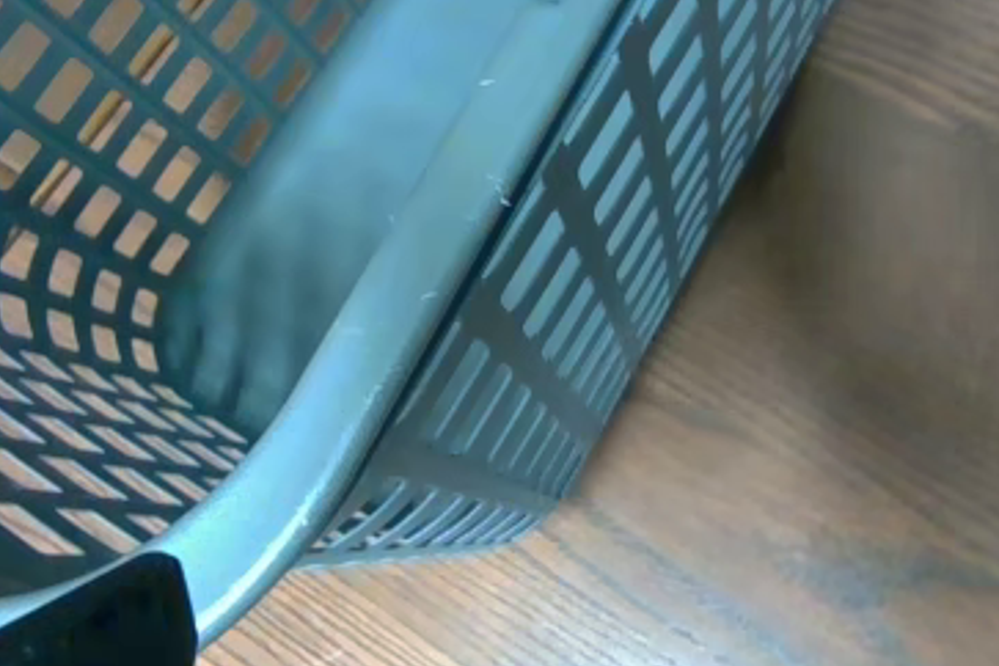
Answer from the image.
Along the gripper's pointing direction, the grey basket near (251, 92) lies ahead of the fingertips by 37.0 cm.
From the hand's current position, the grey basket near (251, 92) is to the left.
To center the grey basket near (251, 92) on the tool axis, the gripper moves 17.8 cm left and 3.4 cm down.
